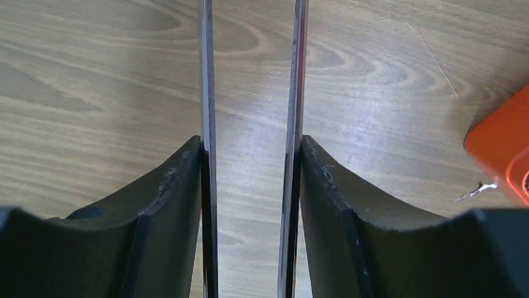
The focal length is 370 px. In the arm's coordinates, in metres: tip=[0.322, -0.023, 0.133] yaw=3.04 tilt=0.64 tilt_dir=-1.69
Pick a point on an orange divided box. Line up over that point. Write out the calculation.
Orange divided box: at (508, 144)
Where the gripper would land: (250, 83)
Offset right in the image: about 0.174 m
Offset up in the image: about -0.035 m
Image right, in the arm's axes = (cos(yaw), sin(yaw)) = (cos(3.04), sin(3.04)) = (-0.995, 0.101)
Image up, in the arm's axes = (-sin(yaw), cos(yaw)) = (-0.101, -0.995)
Move = offset right * image right + offset up * image up = 0.174 * (-0.995, 0.101) + (-0.035) * (-0.101, -0.995) = (-0.170, 0.052) m
New position = tip + move = (0.322, -0.023) + (-0.170, 0.052) = (0.152, 0.029) m
Length of the move = sqrt((-0.170)^2 + 0.052^2) = 0.178 m
Lined up before the move (within 0.02 m)? 0.178 >= 0.02, so no
